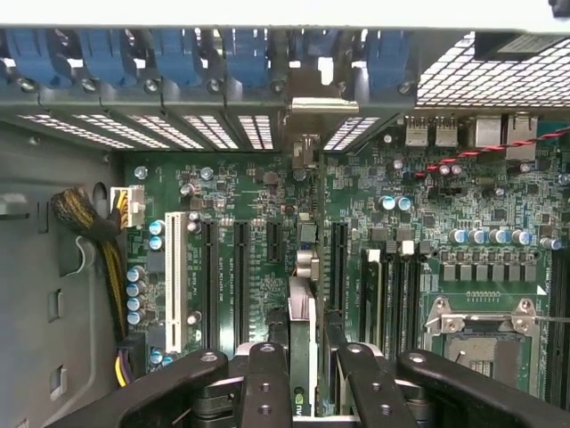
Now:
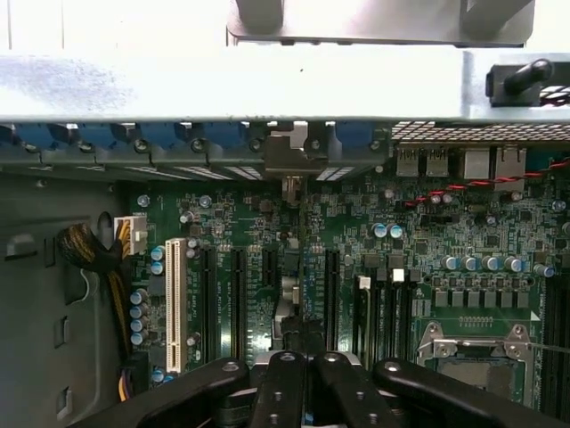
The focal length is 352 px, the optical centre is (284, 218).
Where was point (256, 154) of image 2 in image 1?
[278, 96]
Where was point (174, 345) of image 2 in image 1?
[174, 323]
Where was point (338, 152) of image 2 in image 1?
[366, 94]
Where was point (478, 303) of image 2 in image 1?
[486, 277]
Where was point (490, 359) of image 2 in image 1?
[497, 334]
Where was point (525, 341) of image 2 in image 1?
[531, 316]
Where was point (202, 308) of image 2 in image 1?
[204, 285]
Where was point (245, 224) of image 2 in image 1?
[248, 197]
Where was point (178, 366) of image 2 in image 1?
[178, 345]
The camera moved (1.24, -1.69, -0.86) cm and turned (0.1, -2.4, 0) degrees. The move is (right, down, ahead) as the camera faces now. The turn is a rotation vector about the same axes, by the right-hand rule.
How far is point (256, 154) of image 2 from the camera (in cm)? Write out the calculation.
Match in image 1: (278, 96)
Lens distortion: small
Corrected for the turn = (278, 96) rotated by (-0.1, 2.4, 0) degrees = (293, 97)
Disparity in y = 97 - 154 = -57 px
Pixels from centre = 97 - 218 = -121 px
Depth = (focal length * move down - pixels from centre * move ahead) / disparity = (352 * (-1.69) - (-121) * (-0.86)) / (-57) = (-594.88 - 104.06) / (-57) = -698.94 / (-57) = 12.3 cm
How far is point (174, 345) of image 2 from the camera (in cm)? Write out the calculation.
Match in image 1: (174, 323)
Lens distortion: small
Corrected for the turn = (174, 323) rotated by (-0.1, 2.4, 0) degrees = (190, 322)
Disparity in y = 322 - 345 = -23 px
Pixels from centre = 322 - 218 = 104 px
Depth = (focal length * move down - pixels from centre * move ahead) / disparity = (352 * (-1.69) - 104 * (-0.86)) / (-23) = (-594.88 - (-89.44)) / (-23) = -505.44 / (-23) = 22.0 cm
